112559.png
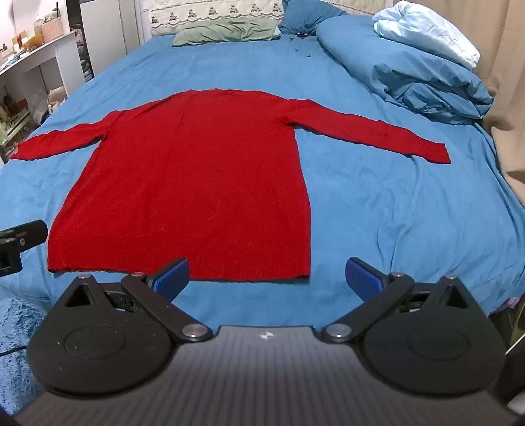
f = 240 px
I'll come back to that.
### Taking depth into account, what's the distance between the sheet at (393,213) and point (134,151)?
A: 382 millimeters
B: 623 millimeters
A: 382 millimeters

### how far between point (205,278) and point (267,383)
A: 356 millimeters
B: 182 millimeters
B: 182 millimeters

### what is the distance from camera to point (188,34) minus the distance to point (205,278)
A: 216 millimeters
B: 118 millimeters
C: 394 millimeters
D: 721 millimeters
D: 721 millimeters

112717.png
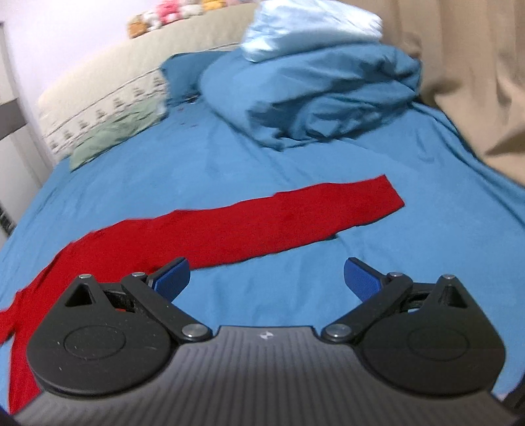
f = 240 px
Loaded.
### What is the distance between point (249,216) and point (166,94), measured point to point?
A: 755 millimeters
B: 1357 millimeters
B: 1357 millimeters

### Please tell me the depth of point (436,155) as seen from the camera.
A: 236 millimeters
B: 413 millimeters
B: 413 millimeters

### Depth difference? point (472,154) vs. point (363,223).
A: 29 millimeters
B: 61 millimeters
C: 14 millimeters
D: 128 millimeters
B: 61 millimeters

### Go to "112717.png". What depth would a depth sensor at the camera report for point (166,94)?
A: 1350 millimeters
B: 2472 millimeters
A: 1350 millimeters

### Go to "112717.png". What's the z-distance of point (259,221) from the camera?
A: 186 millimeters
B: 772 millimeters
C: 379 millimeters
C: 379 millimeters

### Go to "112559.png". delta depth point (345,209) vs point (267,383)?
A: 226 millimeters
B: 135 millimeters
A: 226 millimeters

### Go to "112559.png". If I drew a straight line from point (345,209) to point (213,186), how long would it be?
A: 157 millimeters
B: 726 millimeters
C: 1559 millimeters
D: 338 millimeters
A: 157 millimeters

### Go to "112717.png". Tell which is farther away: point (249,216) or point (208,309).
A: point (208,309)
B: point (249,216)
B: point (249,216)

